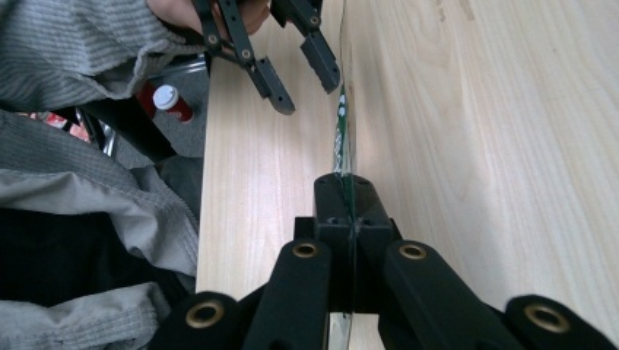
What's the distance from my viewpoint to the surface at (370, 325)?
=> ~23.9cm
What's the distance from my viewpoint to the surface at (75, 169)?
=> ~37.5cm
What's the distance from my viewpoint to the surface at (120, 210)?
=> ~34.3cm
What's the distance from my viewpoint to the surface at (356, 67)?
=> ~32.2cm
What's the distance from my viewpoint to the surface at (212, 289)?
=> ~28.0cm
What's the distance from my viewpoint to the surface at (60, 148)?
=> ~37.4cm
What's the distance from my viewpoint to the surface at (133, 66)?
=> ~33.8cm
